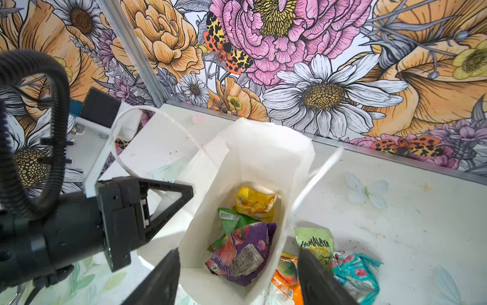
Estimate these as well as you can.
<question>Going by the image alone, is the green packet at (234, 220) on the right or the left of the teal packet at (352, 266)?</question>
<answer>Left.</answer>
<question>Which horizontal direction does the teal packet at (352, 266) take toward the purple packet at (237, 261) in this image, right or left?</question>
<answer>Left.</answer>
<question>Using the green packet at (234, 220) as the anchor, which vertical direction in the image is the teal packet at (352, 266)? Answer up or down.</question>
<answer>Down.</answer>
